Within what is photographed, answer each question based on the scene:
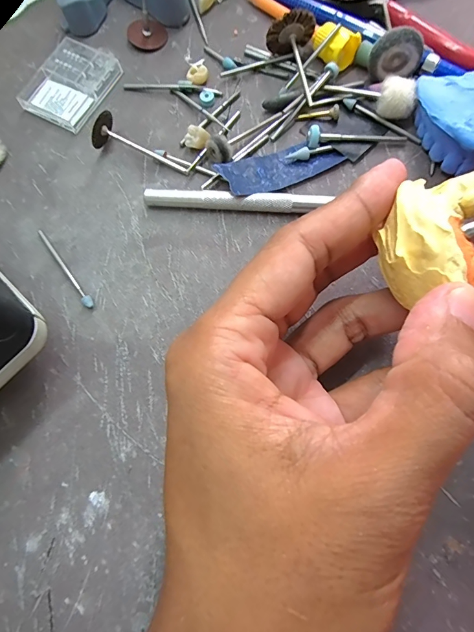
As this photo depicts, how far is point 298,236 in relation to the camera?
4.14 inches

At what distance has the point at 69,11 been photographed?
19.2 cm

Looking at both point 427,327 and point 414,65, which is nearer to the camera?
point 427,327

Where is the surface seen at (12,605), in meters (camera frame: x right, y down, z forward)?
(-0.079, 0.103, 0.132)

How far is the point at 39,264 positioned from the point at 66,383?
5.6 centimetres

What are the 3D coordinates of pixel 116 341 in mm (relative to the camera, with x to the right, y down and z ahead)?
(-51, 11, 158)

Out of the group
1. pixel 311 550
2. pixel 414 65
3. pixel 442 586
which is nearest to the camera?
pixel 311 550

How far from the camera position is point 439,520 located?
13.8cm

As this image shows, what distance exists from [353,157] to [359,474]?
0.492 ft

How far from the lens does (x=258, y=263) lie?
0.105 m

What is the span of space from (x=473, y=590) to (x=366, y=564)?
9.7 centimetres

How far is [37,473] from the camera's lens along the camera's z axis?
14.4cm

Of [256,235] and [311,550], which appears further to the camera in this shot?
[256,235]

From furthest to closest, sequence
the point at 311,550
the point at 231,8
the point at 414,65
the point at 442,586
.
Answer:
the point at 231,8, the point at 414,65, the point at 442,586, the point at 311,550

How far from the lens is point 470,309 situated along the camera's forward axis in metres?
0.087

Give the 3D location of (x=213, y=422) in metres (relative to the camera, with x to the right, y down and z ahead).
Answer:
(-0.006, 0.025, 0.088)

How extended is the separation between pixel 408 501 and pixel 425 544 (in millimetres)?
87

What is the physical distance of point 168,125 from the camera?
187mm

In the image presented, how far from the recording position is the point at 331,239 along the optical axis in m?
0.106

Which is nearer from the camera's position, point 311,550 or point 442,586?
point 311,550

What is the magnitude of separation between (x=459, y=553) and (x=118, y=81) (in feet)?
0.847

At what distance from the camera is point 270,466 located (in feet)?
0.273

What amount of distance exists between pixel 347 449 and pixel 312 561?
2.2 cm
